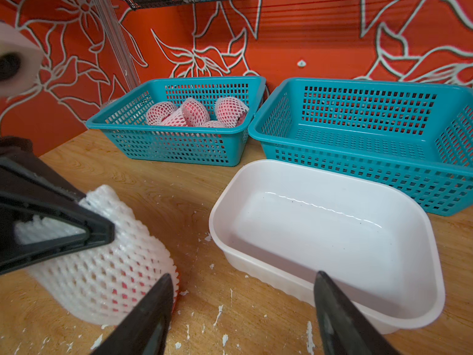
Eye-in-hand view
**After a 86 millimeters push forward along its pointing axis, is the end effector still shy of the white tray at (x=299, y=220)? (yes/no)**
yes

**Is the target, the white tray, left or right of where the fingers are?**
right

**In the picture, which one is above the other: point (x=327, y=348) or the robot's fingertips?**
the robot's fingertips

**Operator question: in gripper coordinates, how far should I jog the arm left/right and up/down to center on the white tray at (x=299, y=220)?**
84 millimeters to the right / 130 millimeters down

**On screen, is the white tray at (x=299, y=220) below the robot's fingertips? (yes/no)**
no

